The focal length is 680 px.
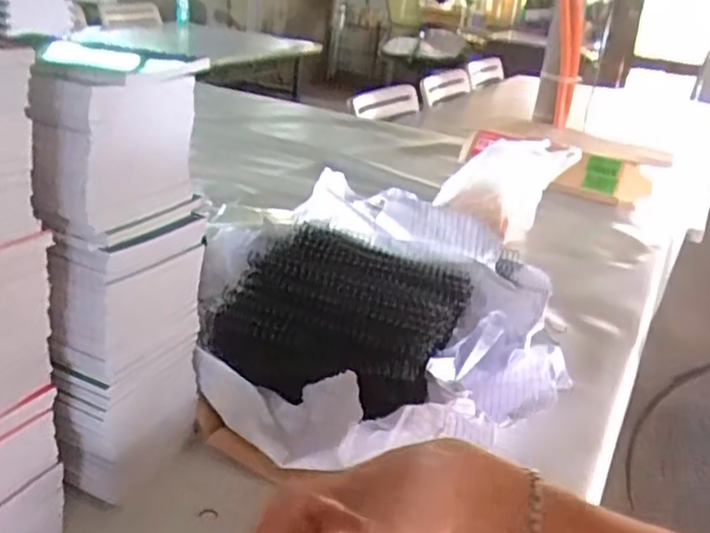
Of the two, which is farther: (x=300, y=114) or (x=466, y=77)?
(x=466, y=77)

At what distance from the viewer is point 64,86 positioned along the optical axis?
0.323 meters

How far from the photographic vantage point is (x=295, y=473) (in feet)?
1.478

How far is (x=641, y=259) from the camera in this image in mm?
863

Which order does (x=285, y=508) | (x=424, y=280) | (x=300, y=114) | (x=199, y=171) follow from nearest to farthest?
(x=285, y=508)
(x=424, y=280)
(x=199, y=171)
(x=300, y=114)

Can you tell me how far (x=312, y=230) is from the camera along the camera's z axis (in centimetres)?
57.6

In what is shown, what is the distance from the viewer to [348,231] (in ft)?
2.072

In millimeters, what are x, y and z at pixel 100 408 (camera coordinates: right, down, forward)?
(-148, 82, 393)

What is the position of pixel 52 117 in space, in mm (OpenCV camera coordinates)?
(-148, -73, 331)

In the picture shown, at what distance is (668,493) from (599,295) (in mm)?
229

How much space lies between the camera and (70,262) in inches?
14.49

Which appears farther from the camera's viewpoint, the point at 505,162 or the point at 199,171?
the point at 199,171

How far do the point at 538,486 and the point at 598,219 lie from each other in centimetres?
75.8

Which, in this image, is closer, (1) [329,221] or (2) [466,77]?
(1) [329,221]

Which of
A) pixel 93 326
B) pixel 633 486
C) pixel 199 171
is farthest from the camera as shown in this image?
pixel 199 171

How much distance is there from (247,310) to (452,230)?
0.203 m

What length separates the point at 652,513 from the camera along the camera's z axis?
76.4 cm

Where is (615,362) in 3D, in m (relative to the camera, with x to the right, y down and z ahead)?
(0.244, 0.090, 0.634)

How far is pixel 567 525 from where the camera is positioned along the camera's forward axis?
1.094ft

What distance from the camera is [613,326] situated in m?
0.709

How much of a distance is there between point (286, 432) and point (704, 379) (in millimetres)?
435

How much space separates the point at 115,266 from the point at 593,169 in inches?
33.63

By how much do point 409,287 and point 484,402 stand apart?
112 mm
